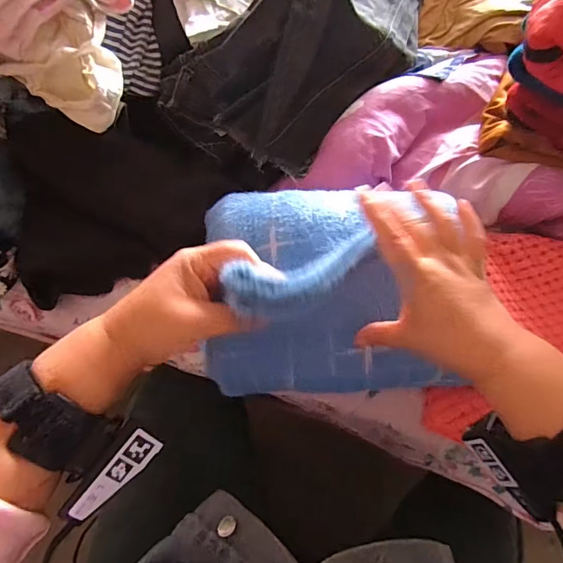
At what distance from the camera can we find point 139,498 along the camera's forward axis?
0.486 meters

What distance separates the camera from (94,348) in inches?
11.04

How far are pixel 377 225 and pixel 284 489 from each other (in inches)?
26.46

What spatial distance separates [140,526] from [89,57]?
47.4 cm

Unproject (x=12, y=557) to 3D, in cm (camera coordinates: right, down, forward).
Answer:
(-15.3, 15.7, 26.9)

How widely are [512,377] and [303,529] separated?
67.2cm

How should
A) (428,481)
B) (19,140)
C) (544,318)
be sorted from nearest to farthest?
(544,318) → (19,140) → (428,481)

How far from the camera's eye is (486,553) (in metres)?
0.567

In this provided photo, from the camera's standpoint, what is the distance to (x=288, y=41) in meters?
0.462

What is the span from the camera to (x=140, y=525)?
47.3cm

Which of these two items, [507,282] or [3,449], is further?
[507,282]

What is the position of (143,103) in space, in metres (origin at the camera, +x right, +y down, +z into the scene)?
(-0.167, -0.219, 0.518)

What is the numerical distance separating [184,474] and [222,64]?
466 millimetres

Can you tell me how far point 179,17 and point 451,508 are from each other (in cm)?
72.3

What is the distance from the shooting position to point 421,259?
285 mm

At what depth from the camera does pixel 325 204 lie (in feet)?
1.358

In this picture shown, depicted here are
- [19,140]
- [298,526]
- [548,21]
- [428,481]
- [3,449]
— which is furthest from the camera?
[298,526]

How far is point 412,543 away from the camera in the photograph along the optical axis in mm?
416

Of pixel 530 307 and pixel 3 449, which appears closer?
pixel 3 449

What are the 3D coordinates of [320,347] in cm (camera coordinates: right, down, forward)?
(3.4, 5.4, 36.2)

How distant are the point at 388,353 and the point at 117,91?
35.6 cm

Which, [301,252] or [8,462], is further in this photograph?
[301,252]

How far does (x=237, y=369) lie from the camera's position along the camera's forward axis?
35.9 cm
